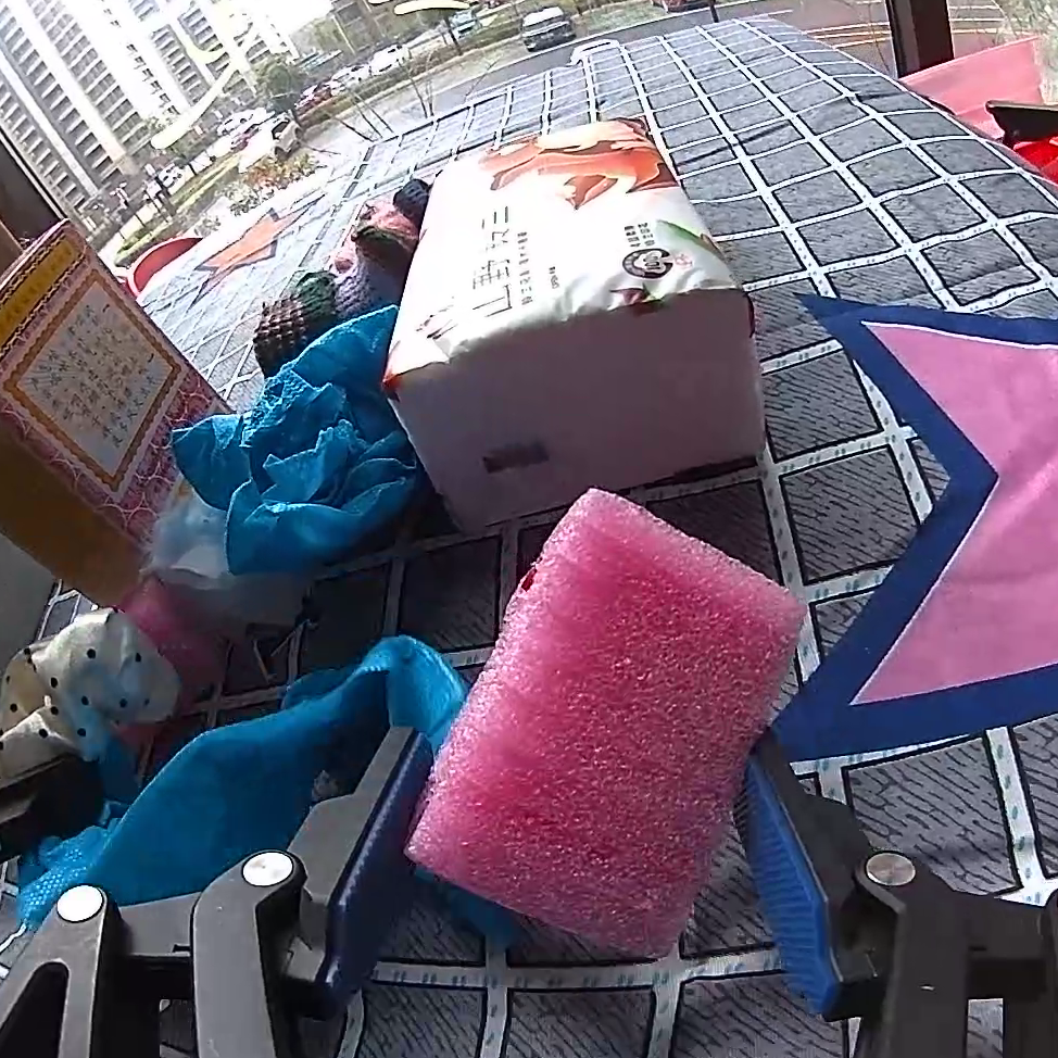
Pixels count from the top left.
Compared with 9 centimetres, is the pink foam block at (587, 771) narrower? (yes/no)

yes

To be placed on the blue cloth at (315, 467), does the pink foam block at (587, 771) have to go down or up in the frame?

up

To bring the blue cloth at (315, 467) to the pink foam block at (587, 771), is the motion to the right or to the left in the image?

right

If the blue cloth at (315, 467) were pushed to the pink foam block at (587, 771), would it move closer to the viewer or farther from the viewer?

closer

